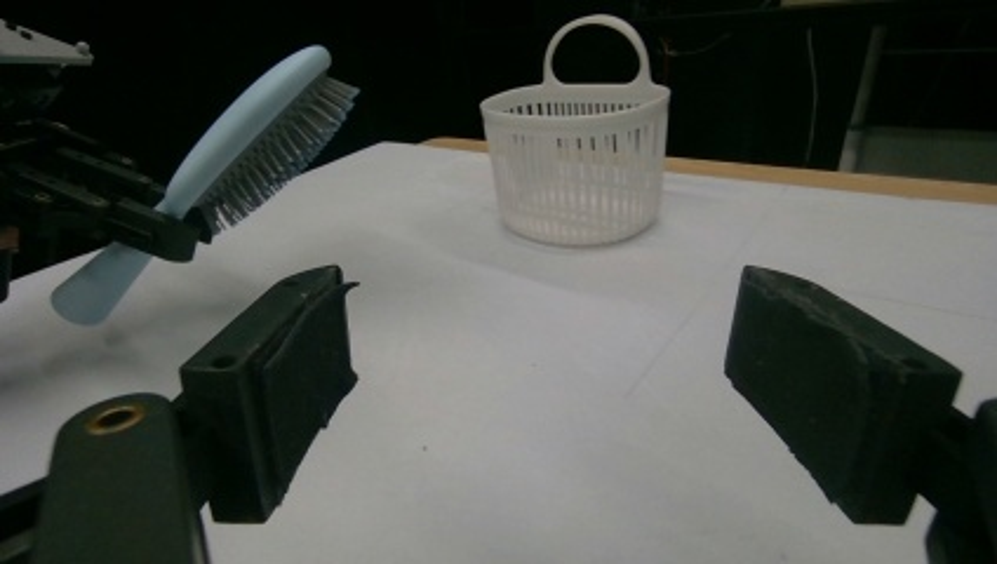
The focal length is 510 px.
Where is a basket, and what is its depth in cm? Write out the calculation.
Pixel: (577, 165)
Edges: (490, 149), (666, 118)
Size in pixels = sqrt((666 - 490)^2 + (149 - 118)^2) = 179 px
Actual size ≈ 12.0 cm
Distance from the camera = focal length * actual size / size in pixels = 510 * 12.0 / 179 = 34.2 cm
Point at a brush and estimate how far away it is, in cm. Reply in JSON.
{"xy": [252, 116], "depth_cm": 24.9}
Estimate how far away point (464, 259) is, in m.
0.372
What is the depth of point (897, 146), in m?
1.380
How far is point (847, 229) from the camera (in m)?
0.340
